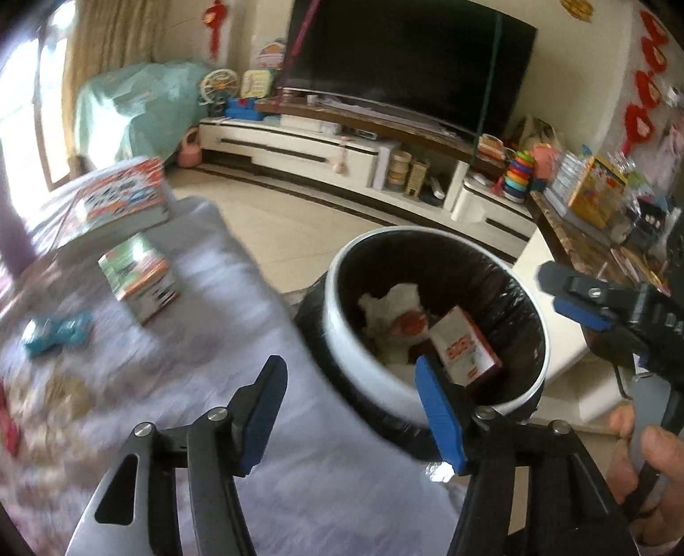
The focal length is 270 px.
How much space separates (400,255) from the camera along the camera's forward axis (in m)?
0.263

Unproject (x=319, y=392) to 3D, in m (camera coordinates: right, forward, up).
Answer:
(-0.013, 0.147, -0.064)

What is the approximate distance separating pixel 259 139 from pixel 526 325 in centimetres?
131.8

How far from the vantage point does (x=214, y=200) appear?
1.105 m

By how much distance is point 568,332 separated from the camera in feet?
1.512

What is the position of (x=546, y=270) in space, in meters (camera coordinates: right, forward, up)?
(0.101, 0.111, 0.005)

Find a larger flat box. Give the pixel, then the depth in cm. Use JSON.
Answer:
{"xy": [121, 199], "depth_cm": 22.6}

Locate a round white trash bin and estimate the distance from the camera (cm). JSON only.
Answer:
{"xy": [374, 377], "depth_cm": 14.6}

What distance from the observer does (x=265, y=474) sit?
0.359 ft

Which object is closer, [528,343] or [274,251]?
[528,343]

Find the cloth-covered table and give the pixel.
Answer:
(267, 453)

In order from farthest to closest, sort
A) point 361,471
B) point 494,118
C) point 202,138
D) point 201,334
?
point 202,138, point 494,118, point 201,334, point 361,471

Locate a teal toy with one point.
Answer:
[58,333]

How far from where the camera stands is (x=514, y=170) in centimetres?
87.6

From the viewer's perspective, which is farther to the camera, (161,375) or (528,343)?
(528,343)

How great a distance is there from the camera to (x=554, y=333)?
513mm

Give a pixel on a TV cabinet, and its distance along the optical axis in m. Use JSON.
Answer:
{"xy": [347, 155], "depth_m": 1.079}

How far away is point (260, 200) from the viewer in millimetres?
1147

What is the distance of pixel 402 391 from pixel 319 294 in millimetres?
98

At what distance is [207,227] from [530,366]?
303mm

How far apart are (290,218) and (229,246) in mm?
880

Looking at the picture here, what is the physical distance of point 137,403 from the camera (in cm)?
11.7
